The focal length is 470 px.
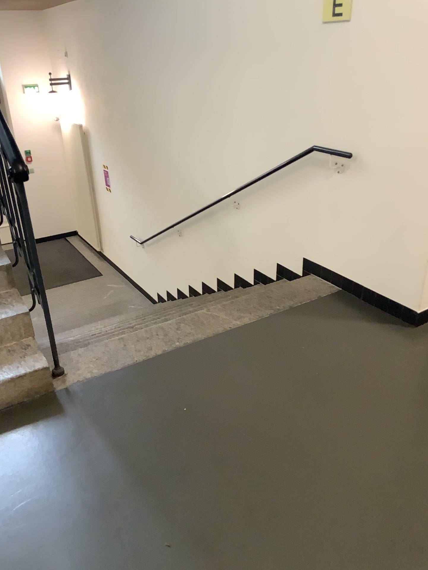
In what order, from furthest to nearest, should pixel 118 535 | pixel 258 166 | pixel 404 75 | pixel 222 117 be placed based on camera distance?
pixel 222 117, pixel 258 166, pixel 404 75, pixel 118 535

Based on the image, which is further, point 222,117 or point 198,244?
point 198,244

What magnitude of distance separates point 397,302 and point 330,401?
3.12 ft

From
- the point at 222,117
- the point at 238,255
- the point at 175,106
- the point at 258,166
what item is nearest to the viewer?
the point at 258,166

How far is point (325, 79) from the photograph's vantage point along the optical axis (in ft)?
9.26

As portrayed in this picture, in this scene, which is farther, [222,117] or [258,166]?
[222,117]

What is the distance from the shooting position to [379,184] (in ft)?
8.81

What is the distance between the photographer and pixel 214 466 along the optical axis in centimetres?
186

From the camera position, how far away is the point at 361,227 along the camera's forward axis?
114 inches

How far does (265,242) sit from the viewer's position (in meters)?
3.80

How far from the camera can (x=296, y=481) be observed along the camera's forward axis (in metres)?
1.78

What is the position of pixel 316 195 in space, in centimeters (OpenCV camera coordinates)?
(69, -60, 316)

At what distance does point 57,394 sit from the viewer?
227 centimetres

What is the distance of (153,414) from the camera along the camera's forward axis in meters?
2.13

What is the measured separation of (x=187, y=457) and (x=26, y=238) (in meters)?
1.49

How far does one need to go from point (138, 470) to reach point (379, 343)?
147 centimetres

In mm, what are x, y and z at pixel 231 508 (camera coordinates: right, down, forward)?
(63, 791, 1686)

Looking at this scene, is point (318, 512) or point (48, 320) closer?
point (318, 512)

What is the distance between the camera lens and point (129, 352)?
256 cm

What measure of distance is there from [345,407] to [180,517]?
2.94 ft

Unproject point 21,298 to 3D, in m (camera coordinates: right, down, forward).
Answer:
(-1.02, 0.07, 2.52)

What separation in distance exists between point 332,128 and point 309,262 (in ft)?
3.11

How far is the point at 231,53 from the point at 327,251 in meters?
1.68
